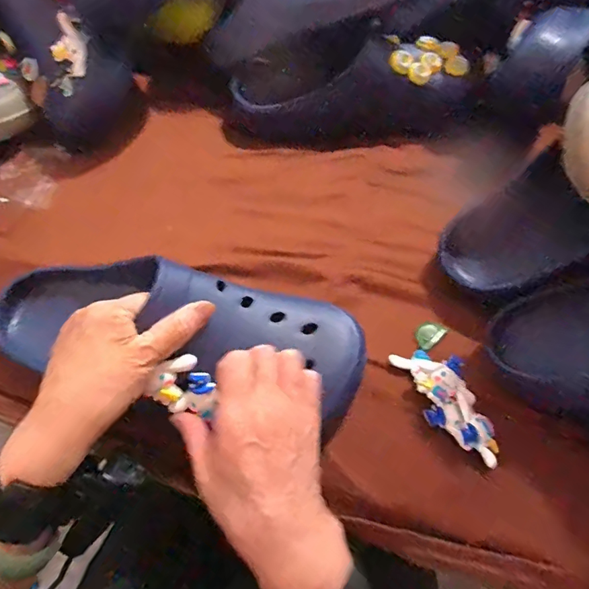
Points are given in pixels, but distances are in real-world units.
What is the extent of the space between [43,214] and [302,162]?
0.292 m

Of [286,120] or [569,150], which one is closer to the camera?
[569,150]

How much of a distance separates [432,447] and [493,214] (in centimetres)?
20.3

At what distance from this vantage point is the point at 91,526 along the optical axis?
327 mm

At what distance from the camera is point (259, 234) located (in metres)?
0.548

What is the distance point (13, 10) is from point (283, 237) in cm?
37.2

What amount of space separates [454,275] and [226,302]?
0.210 m

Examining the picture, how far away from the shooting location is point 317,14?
18.28 inches

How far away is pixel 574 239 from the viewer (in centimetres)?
37.0

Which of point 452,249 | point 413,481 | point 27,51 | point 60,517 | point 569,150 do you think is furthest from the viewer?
point 27,51

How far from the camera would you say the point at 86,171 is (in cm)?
50.5

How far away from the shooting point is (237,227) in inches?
21.43

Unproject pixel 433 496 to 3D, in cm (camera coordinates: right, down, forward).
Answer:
(10.6, 15.5, 36.8)

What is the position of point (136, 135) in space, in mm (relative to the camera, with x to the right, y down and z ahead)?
(-180, -181, 512)

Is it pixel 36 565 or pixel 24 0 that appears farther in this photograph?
pixel 24 0

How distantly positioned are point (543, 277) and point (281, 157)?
11.75 inches

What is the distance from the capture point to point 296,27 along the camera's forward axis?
472 mm

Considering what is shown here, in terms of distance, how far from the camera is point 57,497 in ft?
1.004

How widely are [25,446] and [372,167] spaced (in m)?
0.424

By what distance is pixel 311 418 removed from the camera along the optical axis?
310 millimetres

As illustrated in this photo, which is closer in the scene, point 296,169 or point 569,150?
point 569,150

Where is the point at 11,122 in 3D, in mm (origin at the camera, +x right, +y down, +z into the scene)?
(-306, -186, 481)

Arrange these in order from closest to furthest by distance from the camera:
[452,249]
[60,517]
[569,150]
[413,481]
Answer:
[569,150] → [60,517] → [413,481] → [452,249]
